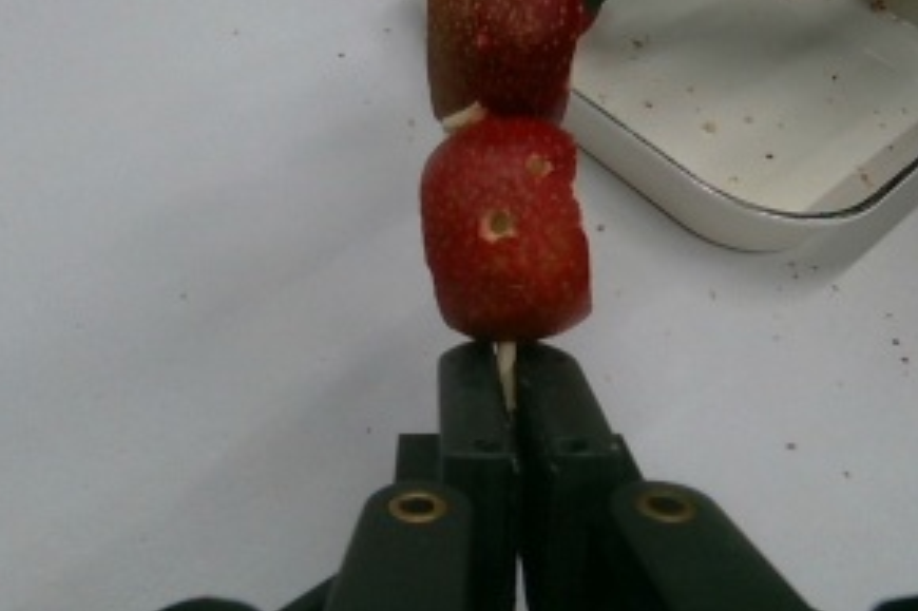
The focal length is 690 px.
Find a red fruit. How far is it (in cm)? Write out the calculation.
Location: (508, 245)
Edge pixels: (490, 118), (518, 341)
Span in the image = sqrt((518 - 490)^2 + (341 - 118)^2) = 225 px
Physical span: about 2.6 cm
Distance from the camera = focal length * physical span / span in the image = 690 * 2.6 / 225 = 8.0 cm
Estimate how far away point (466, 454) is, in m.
0.076
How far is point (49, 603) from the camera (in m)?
0.113
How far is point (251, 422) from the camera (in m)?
0.134
